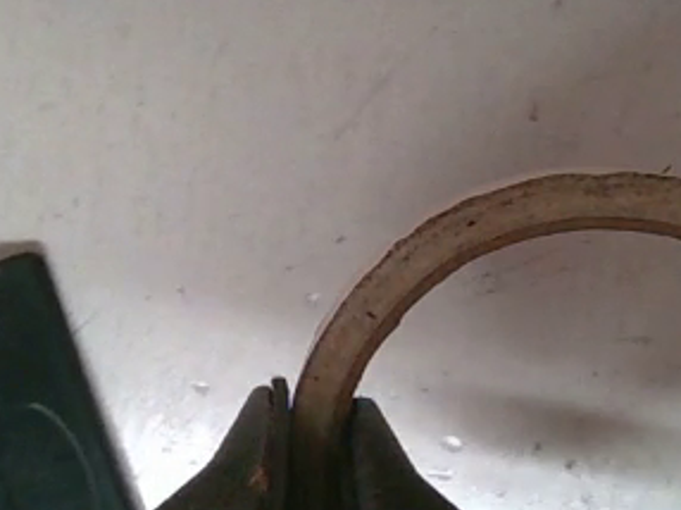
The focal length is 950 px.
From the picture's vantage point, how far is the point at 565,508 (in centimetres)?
20.2

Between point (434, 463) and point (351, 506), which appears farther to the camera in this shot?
point (434, 463)

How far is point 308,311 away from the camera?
0.20m

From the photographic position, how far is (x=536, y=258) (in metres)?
0.20

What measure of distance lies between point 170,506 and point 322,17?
0.13 metres

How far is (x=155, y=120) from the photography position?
204 mm

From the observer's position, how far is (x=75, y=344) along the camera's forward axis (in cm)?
21.2

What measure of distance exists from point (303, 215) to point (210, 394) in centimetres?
4.5

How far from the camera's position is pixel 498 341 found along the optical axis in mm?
200

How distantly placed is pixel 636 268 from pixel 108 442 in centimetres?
12.2

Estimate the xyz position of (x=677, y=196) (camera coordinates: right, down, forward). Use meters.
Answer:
(0.045, -0.008, 0.126)

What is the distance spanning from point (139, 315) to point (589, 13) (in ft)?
0.38

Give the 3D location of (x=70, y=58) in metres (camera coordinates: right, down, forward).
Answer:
(-0.058, -0.042, 0.205)

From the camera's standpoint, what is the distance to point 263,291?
20.6cm

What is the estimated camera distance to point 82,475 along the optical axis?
0.21 m

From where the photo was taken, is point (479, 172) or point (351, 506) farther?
point (479, 172)

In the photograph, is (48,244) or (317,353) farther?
(48,244)

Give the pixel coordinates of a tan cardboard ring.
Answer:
(620, 198)
